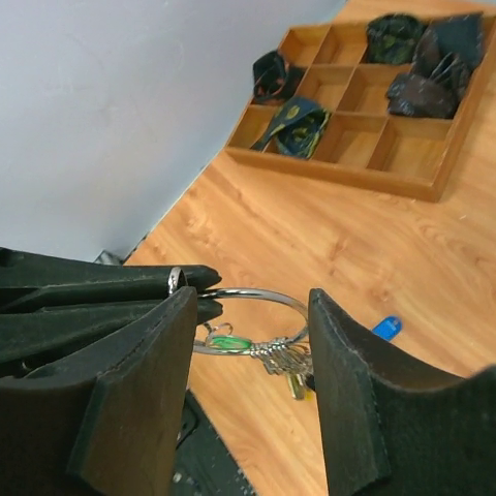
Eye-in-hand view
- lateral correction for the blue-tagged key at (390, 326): Right.
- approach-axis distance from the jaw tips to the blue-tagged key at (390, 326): 15.0 centimeters.
